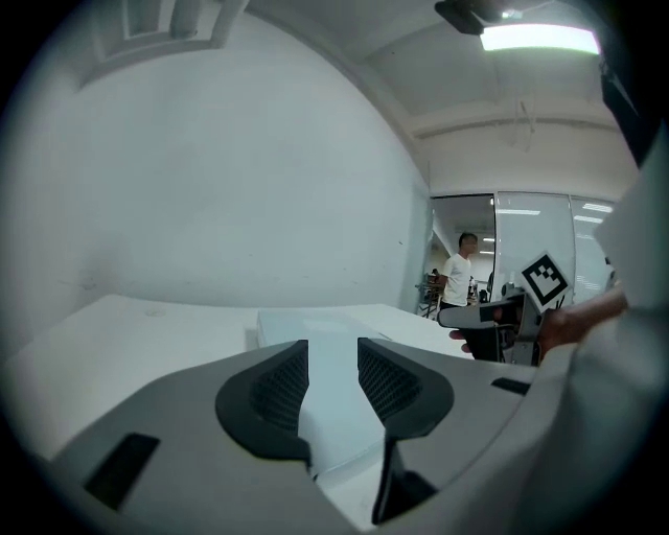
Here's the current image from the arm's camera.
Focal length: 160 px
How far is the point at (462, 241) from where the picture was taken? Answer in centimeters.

It's about 154 cm away.

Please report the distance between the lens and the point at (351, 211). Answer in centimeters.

96 cm.

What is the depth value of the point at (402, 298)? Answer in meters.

Around 1.68 m.

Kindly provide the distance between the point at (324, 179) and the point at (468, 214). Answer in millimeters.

Just about 4338 mm.

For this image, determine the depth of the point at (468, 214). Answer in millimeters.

It's roughly 3216 mm from the lens.

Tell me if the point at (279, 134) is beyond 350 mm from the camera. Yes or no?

yes

